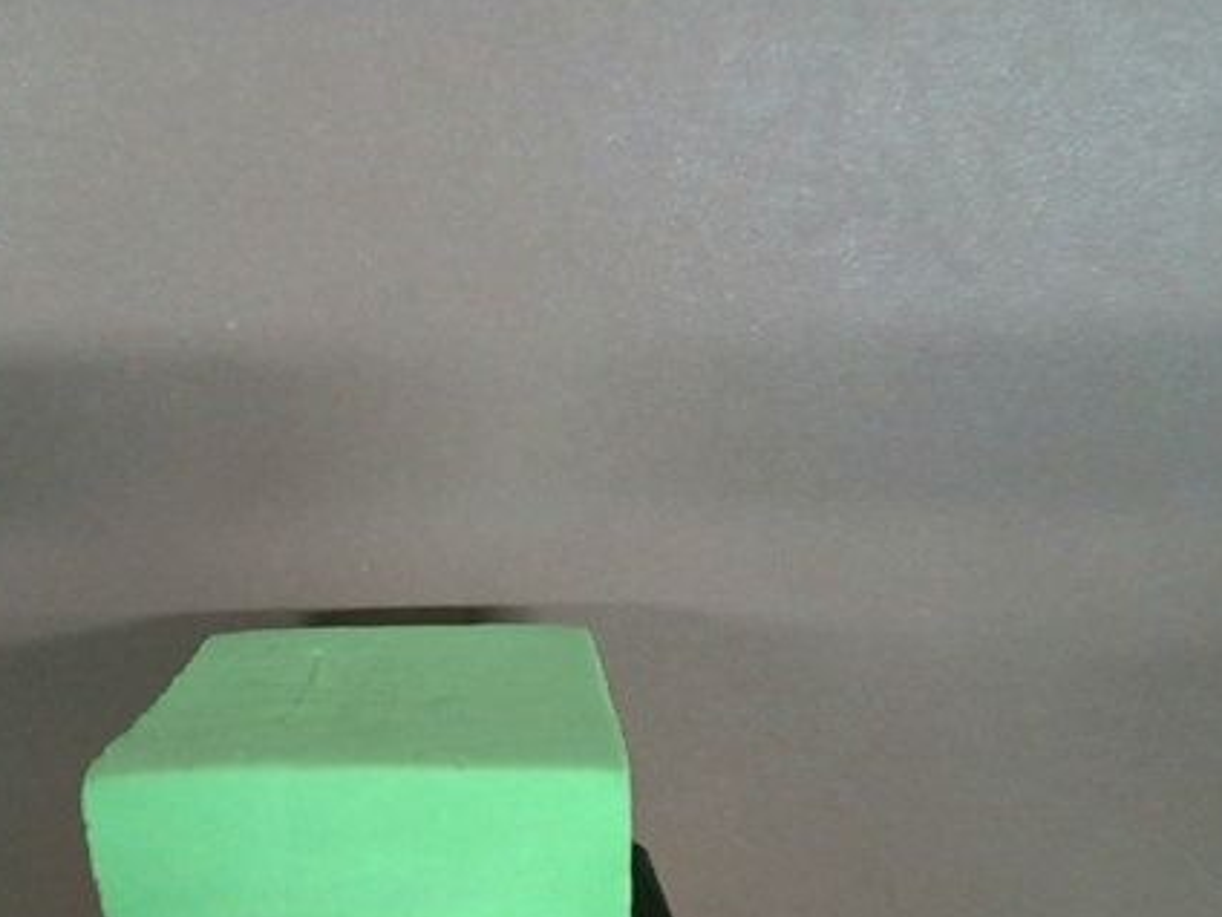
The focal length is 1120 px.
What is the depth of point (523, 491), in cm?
19.2
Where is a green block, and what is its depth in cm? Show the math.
Location: (358, 837)
Opposite edges: (102, 898), (629, 898)
Apparent span = 629 - 102 = 527 px
True span ≈ 5.8 cm
Depth = focal length × true span / apparent span = 1120 × 5.8 / 527 = 12.3 cm
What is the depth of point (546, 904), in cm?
12.1
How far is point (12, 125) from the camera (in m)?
0.18
